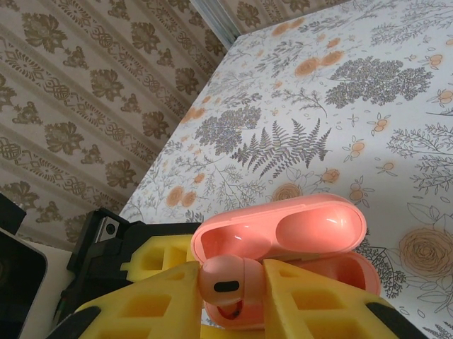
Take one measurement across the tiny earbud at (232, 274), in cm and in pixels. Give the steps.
True span ≈ 1.4 cm
Opposite edges: (232, 256), (232, 304)
Apparent span = 304 − 256 = 48 px
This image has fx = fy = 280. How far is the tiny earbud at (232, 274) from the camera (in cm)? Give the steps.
Depth = focal length × true span ÷ apparent span = 280 × 1.4 ÷ 48 = 8.2 cm
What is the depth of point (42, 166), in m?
0.530
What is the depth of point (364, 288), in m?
0.088
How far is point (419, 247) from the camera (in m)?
0.220
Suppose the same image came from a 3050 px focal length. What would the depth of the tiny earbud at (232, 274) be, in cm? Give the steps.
Depth = focal length × true span ÷ apparent span = 3050 × 1.4 ÷ 48 = 89.0 cm
